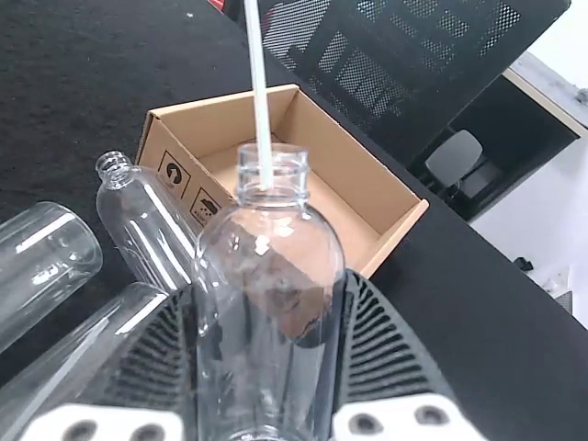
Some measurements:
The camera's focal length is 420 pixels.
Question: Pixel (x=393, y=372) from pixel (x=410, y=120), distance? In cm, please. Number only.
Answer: 56.3

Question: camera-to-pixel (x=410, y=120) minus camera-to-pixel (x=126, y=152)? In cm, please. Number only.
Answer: 31.2

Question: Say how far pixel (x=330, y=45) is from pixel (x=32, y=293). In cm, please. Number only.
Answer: 56.6

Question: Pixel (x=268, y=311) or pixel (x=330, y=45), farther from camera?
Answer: pixel (x=330, y=45)

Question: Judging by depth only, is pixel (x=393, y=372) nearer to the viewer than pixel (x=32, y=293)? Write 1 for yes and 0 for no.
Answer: 1

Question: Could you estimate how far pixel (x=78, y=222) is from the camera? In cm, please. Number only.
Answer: 19.3

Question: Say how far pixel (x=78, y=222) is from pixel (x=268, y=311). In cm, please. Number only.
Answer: 12.8

